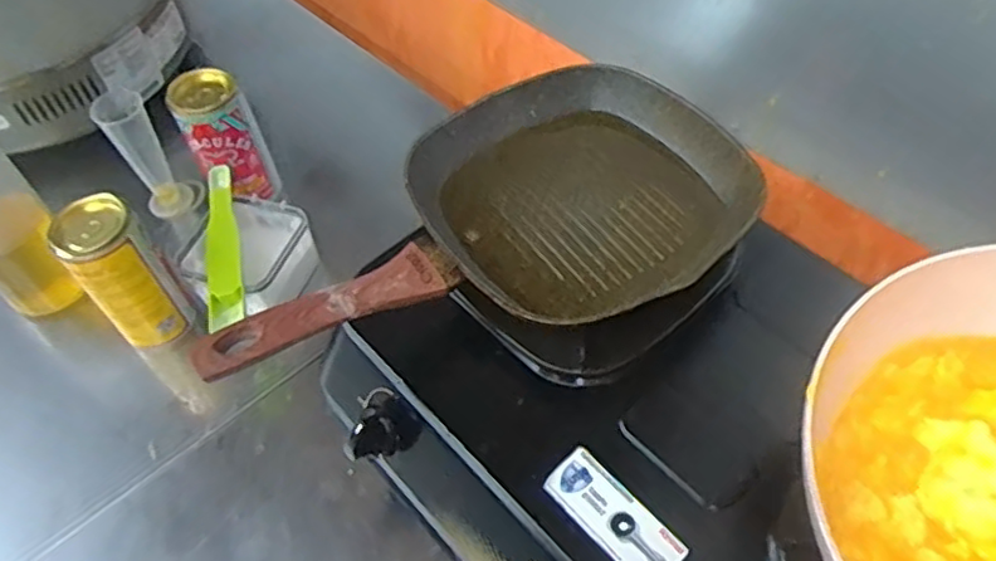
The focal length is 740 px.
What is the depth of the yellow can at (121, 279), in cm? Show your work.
Edge pixels: (71, 202), (174, 340)
Physical size ≈ 15.9 cm
Size in the image = sqrt((174 - 71)^2 + (340 - 202)^2) = 172 px
Distance = focal length * physical size / size in the image = 740 * 15.9 / 172 = 68.4 cm
